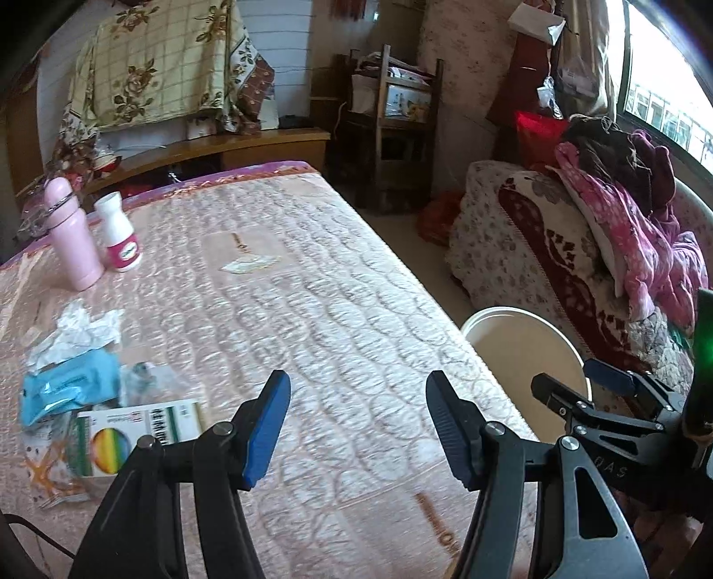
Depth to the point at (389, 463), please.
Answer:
170 millimeters
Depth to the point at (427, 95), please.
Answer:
1073 millimeters
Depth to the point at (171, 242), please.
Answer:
334 millimeters
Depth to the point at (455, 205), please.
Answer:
1174 millimeters
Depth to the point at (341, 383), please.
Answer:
215 millimeters
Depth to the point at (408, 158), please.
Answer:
1329 millimeters
